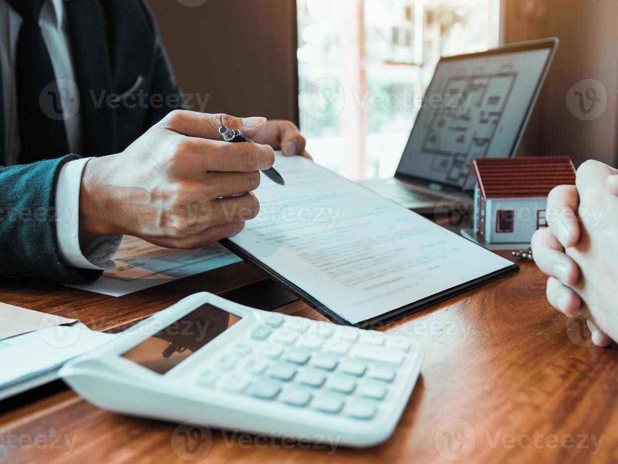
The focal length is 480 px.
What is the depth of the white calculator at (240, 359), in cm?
28.0
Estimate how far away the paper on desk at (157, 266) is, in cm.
60.6
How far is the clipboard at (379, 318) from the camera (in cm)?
45.3
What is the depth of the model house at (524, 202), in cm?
67.9
